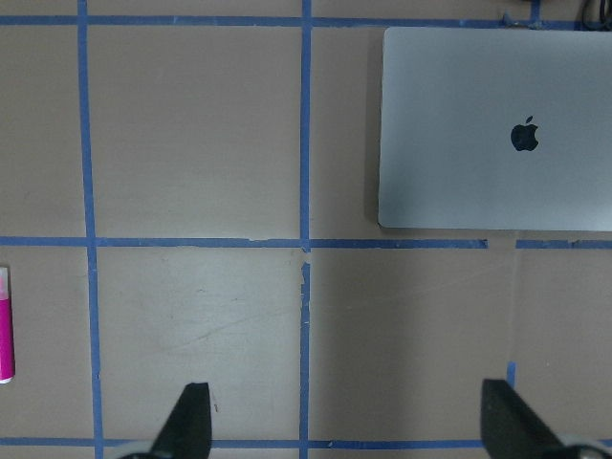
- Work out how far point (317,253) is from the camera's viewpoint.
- 49.5 cm
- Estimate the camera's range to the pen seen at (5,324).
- 49.3 cm
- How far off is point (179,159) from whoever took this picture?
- 48.2 cm
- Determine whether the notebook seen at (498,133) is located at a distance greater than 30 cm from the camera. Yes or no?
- yes
